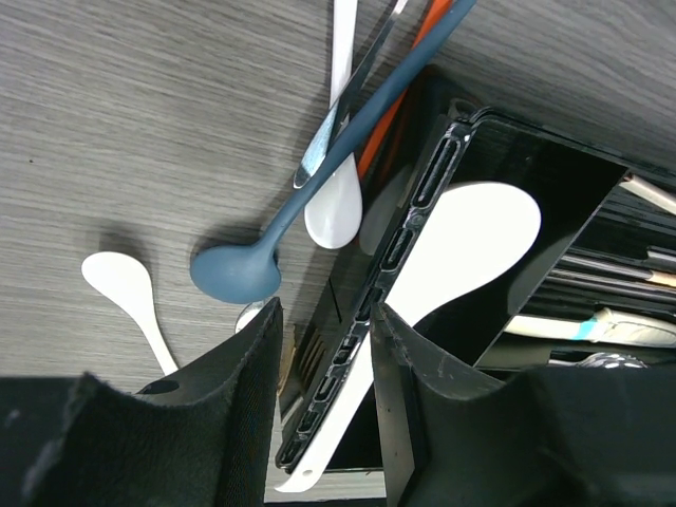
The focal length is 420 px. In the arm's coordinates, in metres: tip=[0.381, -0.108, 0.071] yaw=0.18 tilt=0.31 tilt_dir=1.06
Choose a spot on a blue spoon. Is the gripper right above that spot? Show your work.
Blue spoon: pixel (236, 274)
Going straight down, the gripper lands at: (310, 237)
Gap right in the picture ≈ -0.035 m
Gap up in the picture ≈ -0.014 m
Picture right, in the arm's axes = (cos(yaw), sin(yaw)) = (cos(0.18), sin(0.18)) = (0.984, 0.179)
Picture up, in the arm's axes = (-sin(yaw), cos(yaw)) = (-0.179, 0.984)
Move = gap right × picture right + gap up × picture up = -0.035 × (0.984, 0.179) + (-0.014) × (-0.179, 0.984) = (-0.032, -0.020) m
Goal = tip + move = (0.381, -0.108) + (-0.032, -0.020) = (0.349, -0.128) m
Length of the move = √((-0.032)² + (-0.020)²) = 0.038 m
Lined up (within 0.02 m)? 0.038 ≥ 0.02, so no
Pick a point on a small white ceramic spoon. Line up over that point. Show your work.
Small white ceramic spoon: pixel (113, 274)
Going straight down, the gripper lands at: (310, 237)
Gap right in the picture ≈ -0.086 m
Gap up in the picture ≈ -0.009 m
Picture right, in the arm's axes = (cos(yaw), sin(yaw)) = (cos(0.18), sin(0.18)) = (0.984, 0.179)
Picture up, in the arm's axes = (-sin(yaw), cos(yaw)) = (-0.179, 0.984)
Move = gap right × picture right + gap up × picture up = -0.086 × (0.984, 0.179) + (-0.009) × (-0.179, 0.984) = (-0.083, -0.024) m
Goal = tip + move = (0.381, -0.108) + (-0.083, -0.024) = (0.298, -0.132) m
Length of the move = √((-0.083)² + (-0.024)²) = 0.086 m
Already lined up (within 0.02 m)? 0.086 ≥ 0.02, so no
